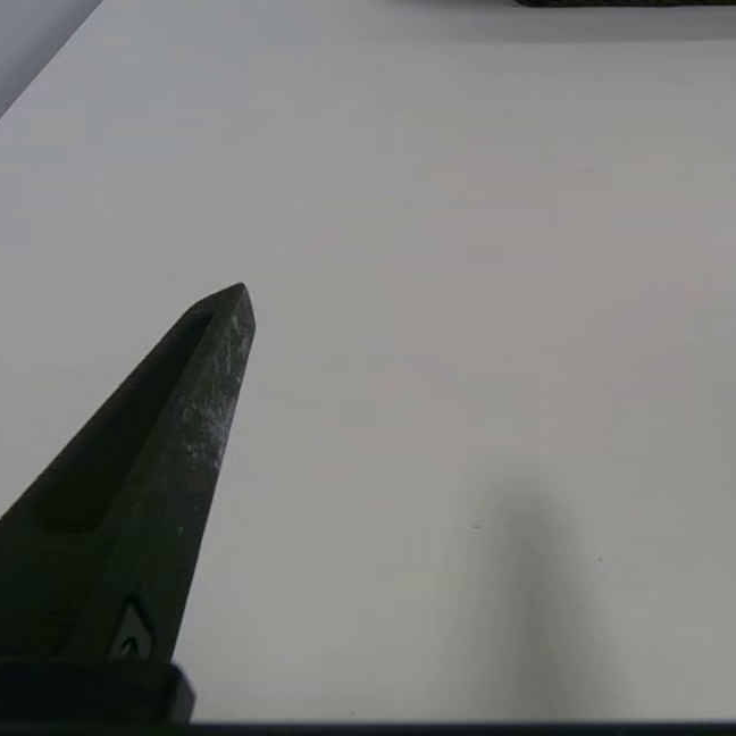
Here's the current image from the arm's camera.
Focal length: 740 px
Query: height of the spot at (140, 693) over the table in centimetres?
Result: 11.1 cm.
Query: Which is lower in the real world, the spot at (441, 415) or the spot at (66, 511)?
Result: The spot at (441, 415).
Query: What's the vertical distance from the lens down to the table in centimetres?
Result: 17.2 cm.
